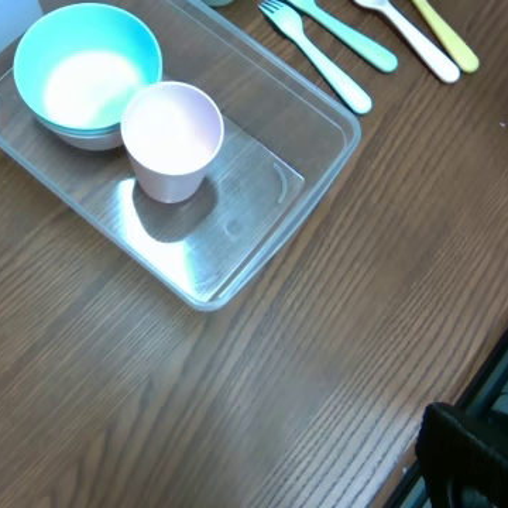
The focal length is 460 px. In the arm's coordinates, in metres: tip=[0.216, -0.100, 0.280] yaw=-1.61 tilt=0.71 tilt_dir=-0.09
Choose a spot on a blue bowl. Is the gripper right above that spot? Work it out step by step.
Blue bowl: pixel (86, 61)
Going straight down, the gripper lands at: (178, 384)
Error right in the picture ≈ -0.092 m
Error up in the picture ≈ 0.288 m
Picture right, in the arm's axes = (cos(yaw), sin(yaw)) = (cos(-1.61), sin(-1.61)) = (-0.039, -0.999)
Picture up, in the arm's axes = (-sin(yaw), cos(yaw)) = (0.999, -0.039)
Move = error right × picture right + error up × picture up = -0.092 × (-0.039, -0.999) + 0.288 × (0.999, -0.039) = (0.291, 0.081) m
Goal = tip + move = (0.216, -0.100) + (0.291, 0.081) = (0.507, -0.019) m
Length of the move = √(0.291² + 0.081²) = 0.302 m
Lined up (within 0.02 m)? 0.302 ≥ 0.02, so no
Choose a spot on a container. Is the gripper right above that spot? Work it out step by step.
Container: pixel (205, 240)
Going straight down, the gripper lands at: (178, 384)
Error right in the picture ≈ 0.021 m
Error up in the picture ≈ 0.124 m
Picture right, in the arm's axes = (cos(yaw), sin(yaw)) = (cos(-1.61), sin(-1.61)) = (-0.039, -0.999)
Picture up, in the arm's axes = (-sin(yaw), cos(yaw)) = (0.999, -0.039)
Move = error right × picture right + error up × picture up = 0.021 × (-0.039, -0.999) + 0.124 × (0.999, -0.039) = (0.123, -0.026) m
Goal = tip + move = (0.216, -0.100) + (0.123, -0.026) = (0.339, -0.126) m
Length of the move = √(0.123² + (-0.026)²) = 0.126 m
Lined up (within 0.02 m)? 0.126 ≥ 0.02, so no
